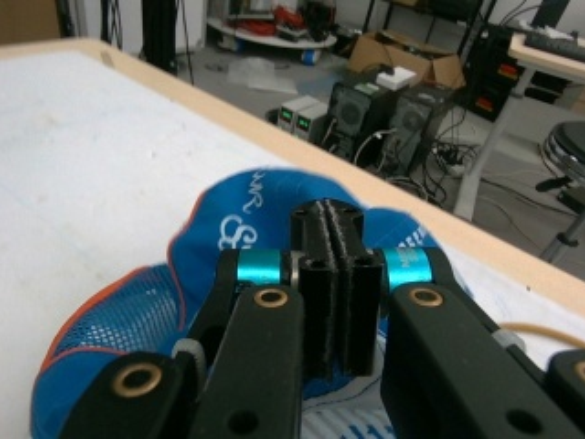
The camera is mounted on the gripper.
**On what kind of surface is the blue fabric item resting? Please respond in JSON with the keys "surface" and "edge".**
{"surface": "white tabletop", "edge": "light wood-coloured"}

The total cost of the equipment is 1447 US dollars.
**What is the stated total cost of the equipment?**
The stated total cost is 1447 US dollars.

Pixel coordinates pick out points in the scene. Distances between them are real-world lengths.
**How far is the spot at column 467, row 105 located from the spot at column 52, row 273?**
285.5 centimetres

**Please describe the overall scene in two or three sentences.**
A black robotic gripper with teal metallic parts is positioned over a blue fabric item with orange trim and a mesh section, which lies on a white tabletop. Beyond the table, the floor of a cluttered workspace holds electronic equipment, tangled cables and an open cardboard box. Part of another desk and a stool are visible on the right.

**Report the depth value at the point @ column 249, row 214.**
17.7 centimetres

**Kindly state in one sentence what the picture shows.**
The picture shows a black gripper with its fingers together at a blue fabric item on a white table, with a cluttered workspace in the background.

